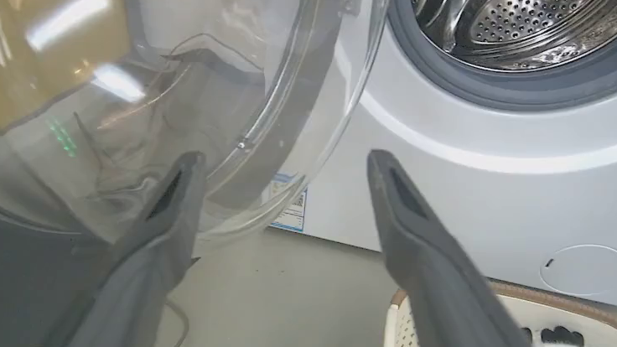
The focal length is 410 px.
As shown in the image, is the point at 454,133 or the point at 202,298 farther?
the point at 202,298

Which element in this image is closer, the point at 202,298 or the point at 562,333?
the point at 562,333

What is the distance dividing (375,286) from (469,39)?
51.6cm

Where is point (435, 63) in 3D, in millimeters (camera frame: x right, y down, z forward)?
(152, -132, 485)

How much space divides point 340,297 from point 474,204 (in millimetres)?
242

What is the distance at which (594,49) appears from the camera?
1.511ft

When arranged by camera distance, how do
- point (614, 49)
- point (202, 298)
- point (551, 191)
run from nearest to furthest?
1. point (614, 49)
2. point (551, 191)
3. point (202, 298)

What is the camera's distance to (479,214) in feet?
1.912

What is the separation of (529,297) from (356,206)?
0.249 meters

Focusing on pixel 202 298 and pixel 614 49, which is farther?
pixel 202 298

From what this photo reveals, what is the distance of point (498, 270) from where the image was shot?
642 mm

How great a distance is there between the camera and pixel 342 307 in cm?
63.1

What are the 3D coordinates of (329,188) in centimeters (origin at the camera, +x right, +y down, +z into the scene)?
(2.9, 2.2, 61.7)

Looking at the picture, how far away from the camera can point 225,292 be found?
0.644m

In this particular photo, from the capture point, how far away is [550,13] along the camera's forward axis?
729 mm

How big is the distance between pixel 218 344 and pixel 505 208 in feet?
1.426

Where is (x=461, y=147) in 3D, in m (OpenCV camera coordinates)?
(0.200, -0.034, 0.542)

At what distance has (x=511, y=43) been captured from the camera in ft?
2.516

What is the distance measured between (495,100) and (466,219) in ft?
0.599

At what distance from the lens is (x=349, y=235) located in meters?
0.673

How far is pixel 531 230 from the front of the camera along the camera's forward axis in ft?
1.905

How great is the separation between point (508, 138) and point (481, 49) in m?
0.369

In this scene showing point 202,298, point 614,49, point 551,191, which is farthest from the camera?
point 202,298
